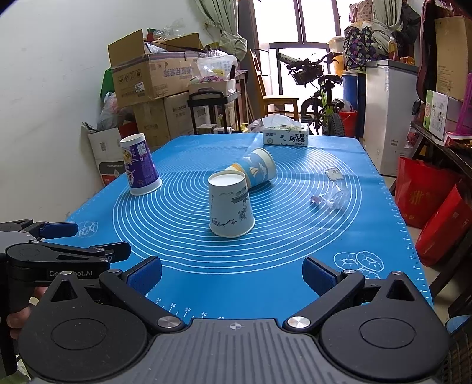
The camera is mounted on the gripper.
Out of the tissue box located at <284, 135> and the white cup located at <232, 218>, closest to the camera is the white cup.
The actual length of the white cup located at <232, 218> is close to 9.7cm.
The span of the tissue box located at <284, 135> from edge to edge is 5.8cm.
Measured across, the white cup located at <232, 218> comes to 5.6cm.
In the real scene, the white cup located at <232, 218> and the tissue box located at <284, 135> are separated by 40.3cm, point to point.
